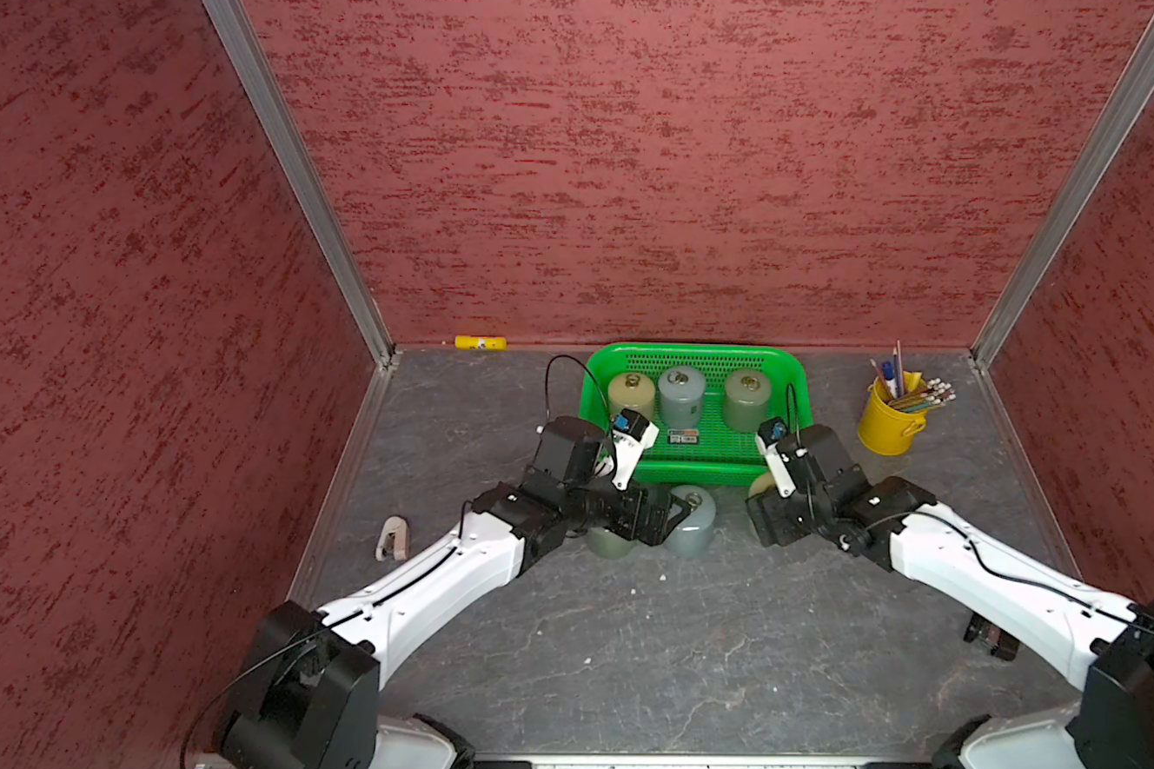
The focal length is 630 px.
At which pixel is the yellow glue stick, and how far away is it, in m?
(485, 342), 1.243 m
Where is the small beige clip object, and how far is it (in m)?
(394, 531), 0.960 m
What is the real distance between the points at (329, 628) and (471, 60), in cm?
74.3
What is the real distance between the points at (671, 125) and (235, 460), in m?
0.759
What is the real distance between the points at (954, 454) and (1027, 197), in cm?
43.5
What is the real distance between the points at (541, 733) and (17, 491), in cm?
59.3
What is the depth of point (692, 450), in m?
1.084
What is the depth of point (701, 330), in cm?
124.6
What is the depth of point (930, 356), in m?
1.228
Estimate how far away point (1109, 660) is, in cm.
42.7
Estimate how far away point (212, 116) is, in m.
0.795
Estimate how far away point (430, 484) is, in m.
1.039
